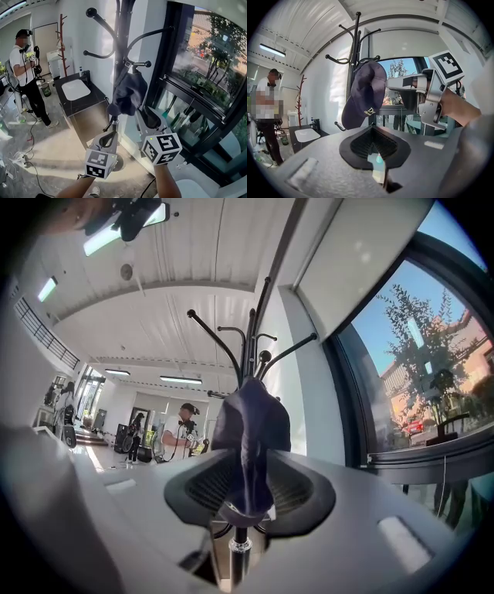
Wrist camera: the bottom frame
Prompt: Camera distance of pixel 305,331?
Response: 25.0 in

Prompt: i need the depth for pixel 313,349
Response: 23.0 in

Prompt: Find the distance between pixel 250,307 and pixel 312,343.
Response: 48.4 in

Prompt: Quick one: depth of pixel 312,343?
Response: 23.7 in

